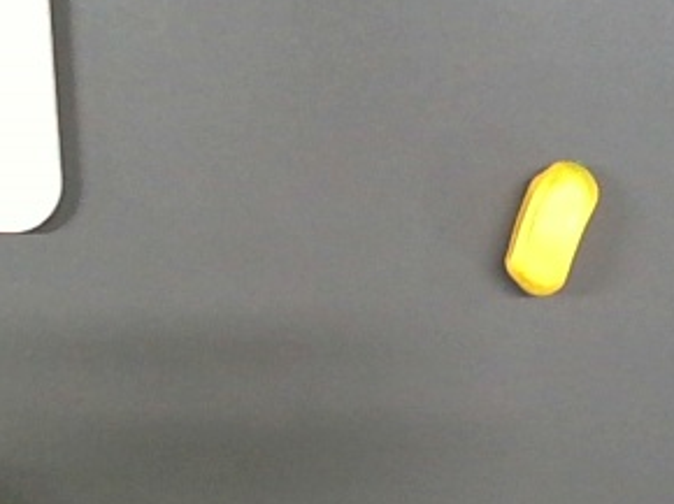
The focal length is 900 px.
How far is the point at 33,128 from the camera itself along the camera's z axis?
1.953ft

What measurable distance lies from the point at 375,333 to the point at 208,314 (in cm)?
11.2

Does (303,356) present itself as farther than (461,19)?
Yes

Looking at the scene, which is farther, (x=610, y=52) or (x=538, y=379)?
(x=538, y=379)

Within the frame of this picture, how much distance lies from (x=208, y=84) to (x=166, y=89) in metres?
0.027

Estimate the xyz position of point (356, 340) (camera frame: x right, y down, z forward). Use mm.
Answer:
(14, 59, 593)

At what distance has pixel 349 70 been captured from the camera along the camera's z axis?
0.562 metres

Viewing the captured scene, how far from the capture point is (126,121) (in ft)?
1.930

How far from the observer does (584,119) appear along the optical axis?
1.793ft

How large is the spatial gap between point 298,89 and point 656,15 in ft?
0.734

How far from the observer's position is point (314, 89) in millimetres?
567

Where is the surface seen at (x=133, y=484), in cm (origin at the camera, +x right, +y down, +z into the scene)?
(-14.1, 16.3, 63.5)

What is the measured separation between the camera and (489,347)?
1.909ft

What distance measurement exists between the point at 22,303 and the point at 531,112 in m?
0.360

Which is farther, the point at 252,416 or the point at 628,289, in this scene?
the point at 252,416

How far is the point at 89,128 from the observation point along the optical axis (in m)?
0.592

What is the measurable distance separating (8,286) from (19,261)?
0.066 ft

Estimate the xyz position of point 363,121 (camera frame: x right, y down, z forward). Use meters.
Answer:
(0.018, -0.082, 0.566)

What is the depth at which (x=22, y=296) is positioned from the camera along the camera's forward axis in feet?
2.034

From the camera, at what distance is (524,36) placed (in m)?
0.543

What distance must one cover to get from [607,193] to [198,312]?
277 mm
